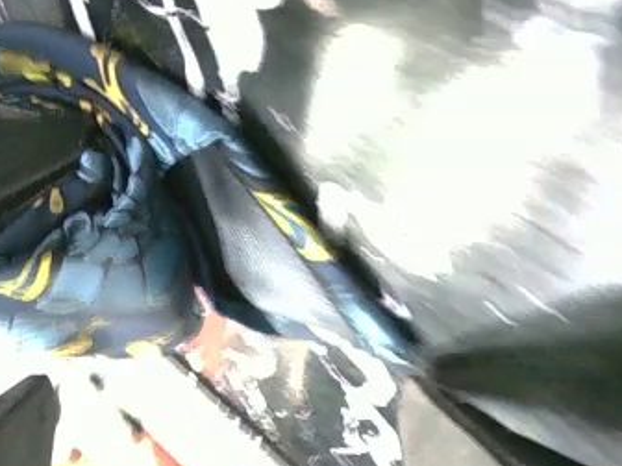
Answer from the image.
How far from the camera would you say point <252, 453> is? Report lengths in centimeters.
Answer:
40.2 centimeters
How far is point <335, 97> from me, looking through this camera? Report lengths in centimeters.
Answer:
10.6 centimeters
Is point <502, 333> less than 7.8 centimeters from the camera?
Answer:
No
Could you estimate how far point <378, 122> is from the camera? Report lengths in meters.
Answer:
0.103 meters
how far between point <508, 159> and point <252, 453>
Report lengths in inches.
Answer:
13.6 inches
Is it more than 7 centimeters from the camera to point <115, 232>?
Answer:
Yes
